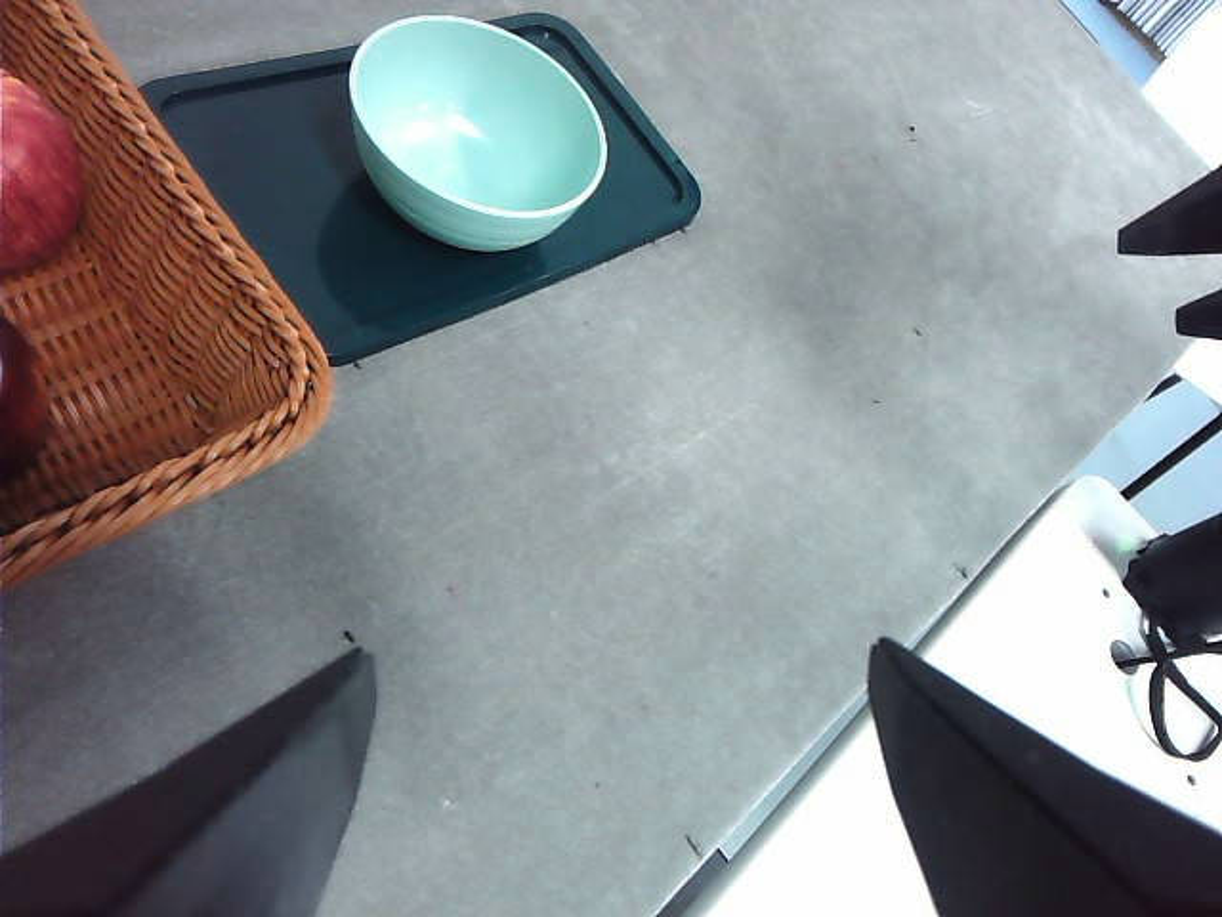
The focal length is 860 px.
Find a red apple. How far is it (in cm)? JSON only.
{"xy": [41, 161], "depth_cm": 29.4}
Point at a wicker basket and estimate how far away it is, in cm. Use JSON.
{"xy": [184, 371], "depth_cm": 33.8}
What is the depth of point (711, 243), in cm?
51.2
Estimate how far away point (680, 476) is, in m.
0.427
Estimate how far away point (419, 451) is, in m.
0.378
